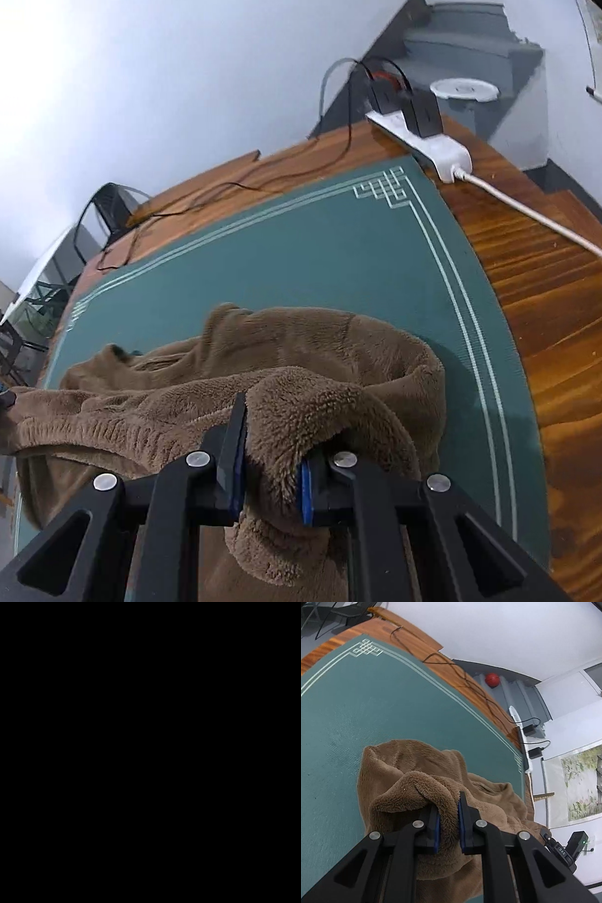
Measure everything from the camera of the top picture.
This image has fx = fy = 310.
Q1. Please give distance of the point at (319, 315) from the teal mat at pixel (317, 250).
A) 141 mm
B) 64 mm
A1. A)

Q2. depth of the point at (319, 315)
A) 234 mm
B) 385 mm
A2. A)

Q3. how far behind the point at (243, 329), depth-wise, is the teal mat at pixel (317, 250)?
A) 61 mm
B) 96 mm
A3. B)

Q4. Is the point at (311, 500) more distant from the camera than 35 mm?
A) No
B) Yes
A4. B)

